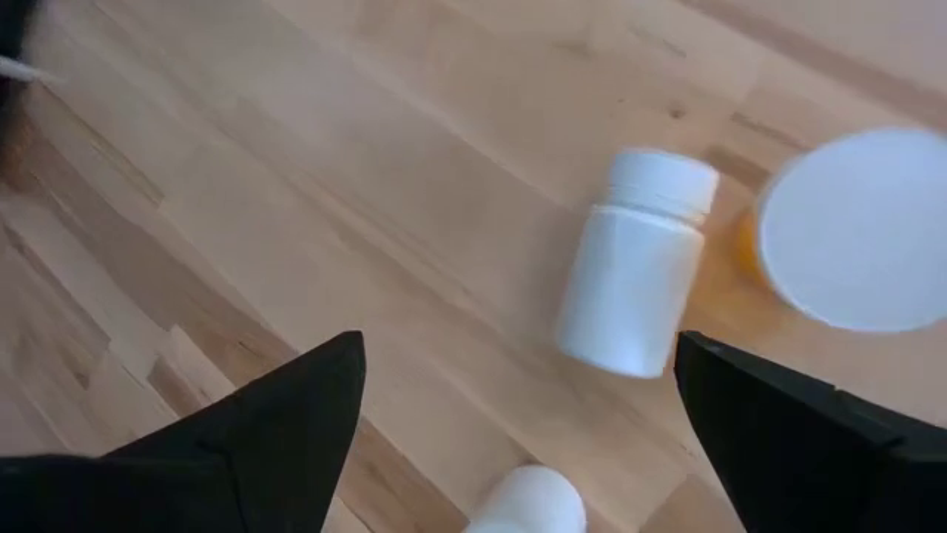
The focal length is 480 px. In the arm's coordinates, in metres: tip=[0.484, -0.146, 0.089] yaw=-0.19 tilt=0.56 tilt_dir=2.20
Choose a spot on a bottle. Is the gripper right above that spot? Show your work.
Bottle: at (642, 237)
Going straight down, the gripper lands at: (580, 326)
Gap right in the image ~ 0.019 m
Gap up in the image ~ 0.028 m
Image right, in the arm's axes = (cos(yaw), sin(yaw)) = (cos(-0.19), sin(-0.19)) = (0.982, -0.189)
Image up, in the arm's axes = (-sin(yaw), cos(yaw)) = (0.189, 0.982)
Move = gap right * image right + gap up * image up = 0.019 * (0.982, -0.189) + 0.028 * (0.189, 0.982) = (0.024, 0.024) m
Goal = tip + move = (0.484, -0.146) + (0.024, 0.024) = (0.508, -0.122) m
Length of the move = sqrt(0.024**2 + 0.024**2) = 0.034 m
Lined up (within 0.02 m)? 0.034 >= 0.02, so no
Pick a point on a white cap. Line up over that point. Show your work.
White cap: at (853, 206)
Going straight down, the gripper lands at: (580, 326)
Gap right in the image ~ 0.067 m
Gap up in the image ~ 0.032 m
Image right, in the arm's axes = (cos(yaw), sin(yaw)) = (cos(-0.19), sin(-0.19)) = (0.982, -0.189)
Image up, in the arm's axes = (-sin(yaw), cos(yaw)) = (0.189, 0.982)
Move = gap right * image right + gap up * image up = 0.067 * (0.982, -0.189) + 0.032 * (0.189, 0.982) = (0.072, 0.019) m
Goal = tip + move = (0.484, -0.146) + (0.072, 0.019) = (0.556, -0.127) m
Length of the move = sqrt(0.072**2 + 0.019**2) = 0.074 m
Lined up before moving (within 0.02 m)? 0.074 >= 0.02, so no
